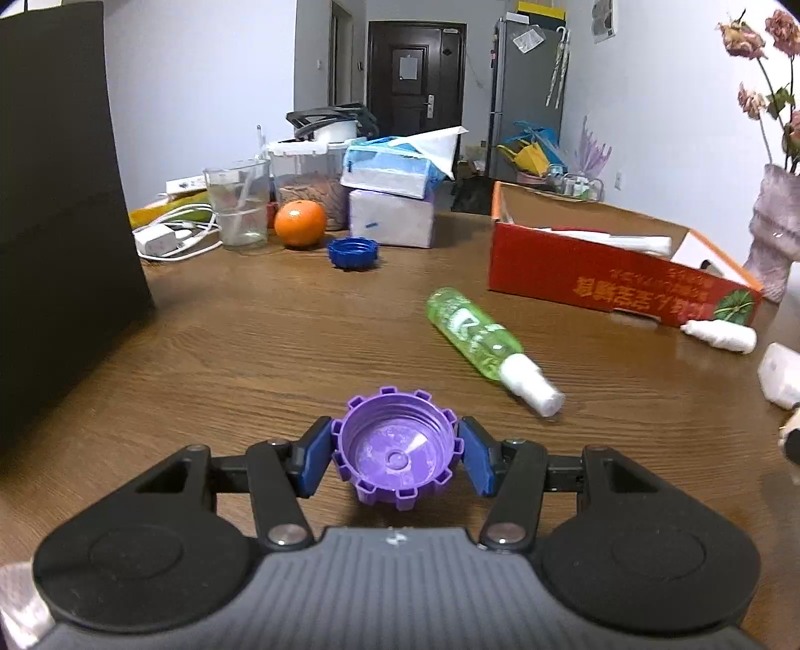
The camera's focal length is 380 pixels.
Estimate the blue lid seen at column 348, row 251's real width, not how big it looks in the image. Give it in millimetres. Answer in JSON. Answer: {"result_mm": 51}
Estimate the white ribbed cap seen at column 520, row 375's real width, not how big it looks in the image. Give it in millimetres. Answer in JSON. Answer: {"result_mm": 19}
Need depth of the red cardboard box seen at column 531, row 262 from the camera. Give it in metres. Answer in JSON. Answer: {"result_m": 0.328}
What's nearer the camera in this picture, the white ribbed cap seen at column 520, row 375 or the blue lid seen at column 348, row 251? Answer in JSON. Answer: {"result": "white ribbed cap"}
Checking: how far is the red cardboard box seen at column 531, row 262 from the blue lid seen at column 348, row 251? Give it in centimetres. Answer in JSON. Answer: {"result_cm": 18.5}
